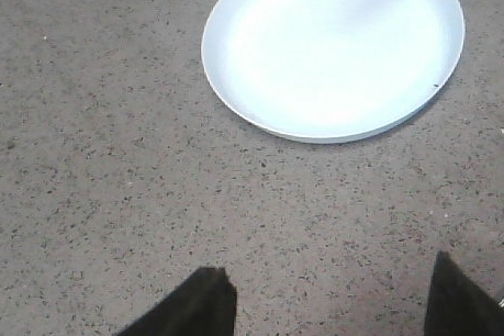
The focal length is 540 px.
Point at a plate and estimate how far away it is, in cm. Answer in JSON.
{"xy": [333, 42], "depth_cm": 39.2}
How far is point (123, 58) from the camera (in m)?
0.41
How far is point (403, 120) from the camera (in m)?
0.34
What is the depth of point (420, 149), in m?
0.34
